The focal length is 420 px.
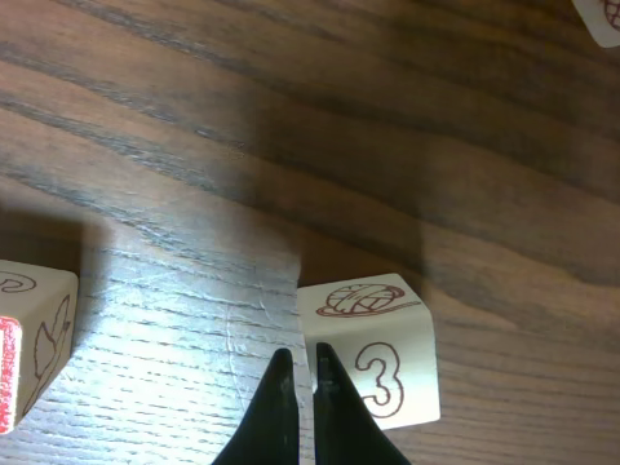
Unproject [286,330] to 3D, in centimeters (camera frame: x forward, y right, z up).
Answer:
(12.7, -0.7, -3.0)

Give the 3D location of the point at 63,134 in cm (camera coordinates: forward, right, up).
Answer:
(10.7, -6.5, 2.6)

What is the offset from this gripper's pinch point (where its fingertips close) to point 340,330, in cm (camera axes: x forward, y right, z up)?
(0.5, 1.1, 1.1)

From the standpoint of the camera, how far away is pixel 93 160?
0.109 m

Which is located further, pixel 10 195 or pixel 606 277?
pixel 606 277

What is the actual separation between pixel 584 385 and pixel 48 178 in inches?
7.08

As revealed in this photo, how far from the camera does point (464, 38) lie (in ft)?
0.374

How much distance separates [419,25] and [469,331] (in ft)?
0.302

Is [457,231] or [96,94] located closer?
[96,94]

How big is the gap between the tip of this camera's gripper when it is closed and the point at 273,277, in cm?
3.6

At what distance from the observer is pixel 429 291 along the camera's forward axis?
130mm

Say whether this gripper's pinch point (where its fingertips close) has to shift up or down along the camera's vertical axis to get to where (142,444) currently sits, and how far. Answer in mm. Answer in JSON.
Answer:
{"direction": "down", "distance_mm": 33}

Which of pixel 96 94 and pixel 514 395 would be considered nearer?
pixel 96 94

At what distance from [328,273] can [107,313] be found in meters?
0.066

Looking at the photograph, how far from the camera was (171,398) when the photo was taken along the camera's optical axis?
128 mm

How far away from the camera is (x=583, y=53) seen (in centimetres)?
11.9

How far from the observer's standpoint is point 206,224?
0.117m

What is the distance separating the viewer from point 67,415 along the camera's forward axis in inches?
4.92

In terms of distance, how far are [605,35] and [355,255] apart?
0.089 m

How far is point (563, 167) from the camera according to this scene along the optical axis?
12.6 cm

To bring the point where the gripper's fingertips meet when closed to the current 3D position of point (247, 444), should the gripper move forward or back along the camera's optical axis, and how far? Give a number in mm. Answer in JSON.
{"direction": "back", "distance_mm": 36}

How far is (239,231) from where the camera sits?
119mm

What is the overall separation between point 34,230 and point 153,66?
0.055 meters

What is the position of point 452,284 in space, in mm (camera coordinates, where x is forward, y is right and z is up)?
(130, 44, -16)

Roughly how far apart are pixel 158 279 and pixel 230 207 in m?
0.030
